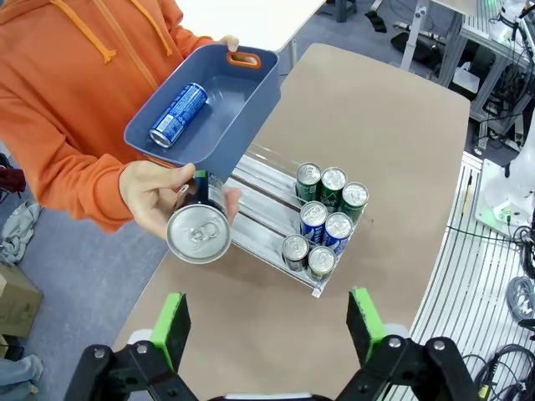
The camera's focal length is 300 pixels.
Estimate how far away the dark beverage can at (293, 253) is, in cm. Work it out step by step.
Physical size ~ 4.6 cm
Endpoints: (282, 253), (307, 253)
Apparent size = 307 - 282 = 25 px
Distance = focal length * physical size / apparent size = 300 * 4.6 / 25 = 55.2 cm
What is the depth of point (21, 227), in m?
1.73
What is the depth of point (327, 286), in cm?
64.4
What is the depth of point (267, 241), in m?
0.69
